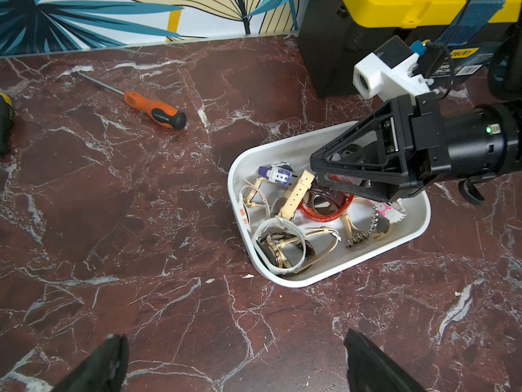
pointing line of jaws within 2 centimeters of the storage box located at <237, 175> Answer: yes
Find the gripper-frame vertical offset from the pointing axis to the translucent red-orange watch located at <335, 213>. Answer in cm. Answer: down by 6.4 centimeters
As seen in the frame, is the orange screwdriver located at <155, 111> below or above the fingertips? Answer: above
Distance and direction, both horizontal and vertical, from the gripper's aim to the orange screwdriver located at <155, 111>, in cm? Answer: left by 11.8 centimeters, then up by 5.2 centimeters
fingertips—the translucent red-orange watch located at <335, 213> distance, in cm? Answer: ~27.3 centimeters
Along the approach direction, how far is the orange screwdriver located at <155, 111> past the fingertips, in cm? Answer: ~30.7 centimeters
